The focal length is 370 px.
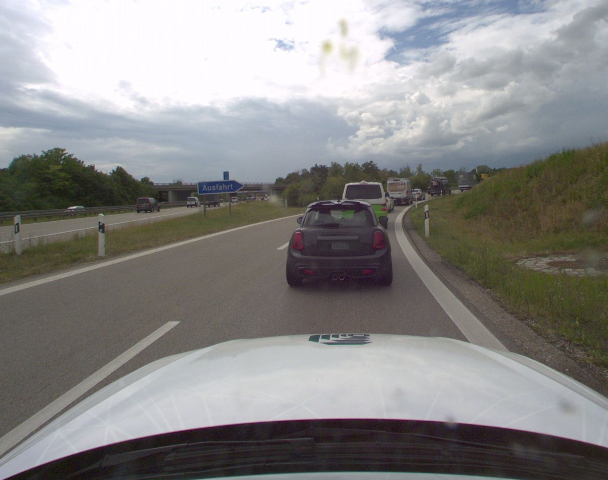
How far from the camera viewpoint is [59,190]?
7455cm

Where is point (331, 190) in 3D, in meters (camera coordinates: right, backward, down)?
(4.68, -59.13, -7.89)

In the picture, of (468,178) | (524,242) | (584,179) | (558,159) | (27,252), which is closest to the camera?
(524,242)

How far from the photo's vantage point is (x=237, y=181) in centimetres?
2874

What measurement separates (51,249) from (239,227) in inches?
288

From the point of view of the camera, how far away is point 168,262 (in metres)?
9.15

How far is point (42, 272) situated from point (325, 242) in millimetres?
5962

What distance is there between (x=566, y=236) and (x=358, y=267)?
6899mm

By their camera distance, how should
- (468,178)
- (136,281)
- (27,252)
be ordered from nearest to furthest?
(136,281)
(27,252)
(468,178)

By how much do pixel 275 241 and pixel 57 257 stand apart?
5744 mm

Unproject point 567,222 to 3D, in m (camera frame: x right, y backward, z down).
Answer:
(7.25, -9.69, -0.46)

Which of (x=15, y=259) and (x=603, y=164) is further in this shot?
(x=603, y=164)

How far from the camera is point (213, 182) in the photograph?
93.9 feet

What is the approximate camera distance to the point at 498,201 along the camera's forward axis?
1826 centimetres

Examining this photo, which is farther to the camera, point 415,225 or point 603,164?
point 415,225

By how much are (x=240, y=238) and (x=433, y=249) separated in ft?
21.8

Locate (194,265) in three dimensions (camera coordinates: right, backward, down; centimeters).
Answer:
(-234, -855, 51)

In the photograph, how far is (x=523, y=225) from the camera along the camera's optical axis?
1244 cm

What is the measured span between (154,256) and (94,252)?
2.25 m

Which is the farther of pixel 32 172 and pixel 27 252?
pixel 32 172

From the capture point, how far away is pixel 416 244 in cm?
1095

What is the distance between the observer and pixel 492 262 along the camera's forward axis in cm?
717

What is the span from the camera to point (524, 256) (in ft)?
27.2
